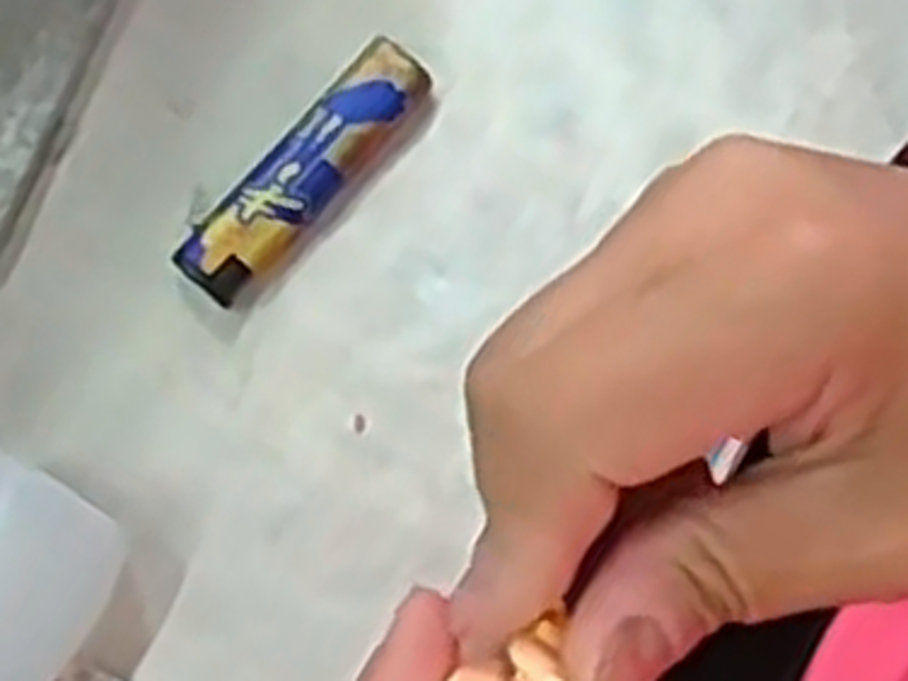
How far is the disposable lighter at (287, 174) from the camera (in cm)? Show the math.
Opposite edges: (418, 59), (197, 289)
Actual size ≈ 8.2 cm
Size in the image = sqrt((418 - 197)^2 + (289 - 59)^2) = 319 px
Focal length ≈ 1680 px
Depth = focal length * actual size / size in the image = 1680 * 8.2 / 319 = 43.2 cm
